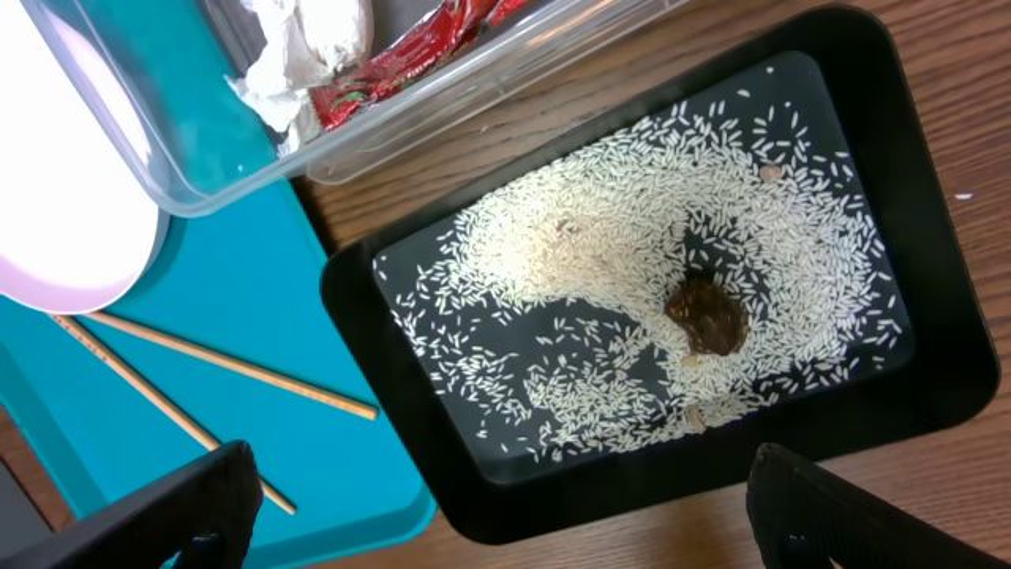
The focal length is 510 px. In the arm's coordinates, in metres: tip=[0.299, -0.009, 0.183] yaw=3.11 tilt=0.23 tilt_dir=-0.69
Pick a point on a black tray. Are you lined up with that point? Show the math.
Black tray: at (924, 395)
Where the gripper would land: (567, 249)
Offset right in the picture ≈ 0.175 m
Offset up in the picture ≈ -0.063 m
Picture right, in the arm's axes = (cos(yaw), sin(yaw)) = (cos(3.11), sin(3.11)) = (-1.000, 0.032)
Picture up, in the arm's axes = (-sin(yaw), cos(yaw)) = (-0.032, -1.000)
Move = offset right · picture right + offset up · picture up = 0.175 · (-1.000, 0.032) + (-0.063) · (-0.032, -1.000) = (-0.173, 0.069) m
New position = tip + move = (0.299, -0.009) + (-0.173, 0.069) = (0.126, 0.060) m
Distance to move = √((-0.173)² + 0.069²) = 0.186 m
Lined up (within 0.02 m)? 0.186 ≥ 0.02, so no
